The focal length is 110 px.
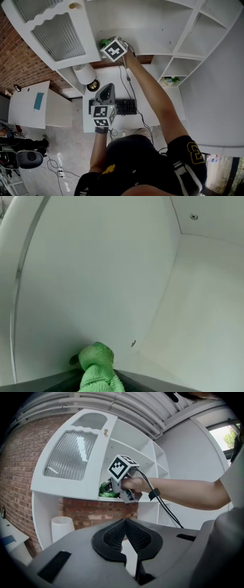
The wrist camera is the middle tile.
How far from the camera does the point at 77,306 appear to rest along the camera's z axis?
0.08 meters

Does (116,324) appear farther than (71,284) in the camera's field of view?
Yes

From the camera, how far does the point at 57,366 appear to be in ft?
0.25

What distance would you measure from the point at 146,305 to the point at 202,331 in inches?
5.12

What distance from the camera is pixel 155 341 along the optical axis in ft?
0.74

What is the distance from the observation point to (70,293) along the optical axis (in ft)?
0.24

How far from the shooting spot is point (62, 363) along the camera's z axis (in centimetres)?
8.1

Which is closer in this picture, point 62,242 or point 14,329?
point 14,329

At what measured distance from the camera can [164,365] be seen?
19.9 centimetres

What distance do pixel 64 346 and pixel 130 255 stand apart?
0.405ft

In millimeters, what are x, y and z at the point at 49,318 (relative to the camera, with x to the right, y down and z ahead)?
(-52, 16, 65)

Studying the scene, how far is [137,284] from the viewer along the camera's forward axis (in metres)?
0.14

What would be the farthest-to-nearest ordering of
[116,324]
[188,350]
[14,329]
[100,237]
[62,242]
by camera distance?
[188,350] > [116,324] > [100,237] > [62,242] > [14,329]

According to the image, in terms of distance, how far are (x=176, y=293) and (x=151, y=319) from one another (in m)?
0.08

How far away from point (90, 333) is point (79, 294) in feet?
0.15

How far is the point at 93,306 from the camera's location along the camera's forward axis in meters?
0.09

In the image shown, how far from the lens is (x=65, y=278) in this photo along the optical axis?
2.71 inches

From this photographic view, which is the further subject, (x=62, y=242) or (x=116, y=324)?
(x=116, y=324)

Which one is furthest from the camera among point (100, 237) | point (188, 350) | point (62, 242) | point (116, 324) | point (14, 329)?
point (188, 350)

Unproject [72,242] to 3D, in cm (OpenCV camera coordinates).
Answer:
(-4.0, -4.5, 8.3)

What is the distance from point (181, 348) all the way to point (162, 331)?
54mm

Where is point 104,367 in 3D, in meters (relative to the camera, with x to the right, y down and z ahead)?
(-0.012, 0.058, 0.072)

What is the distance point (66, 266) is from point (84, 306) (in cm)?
3.6
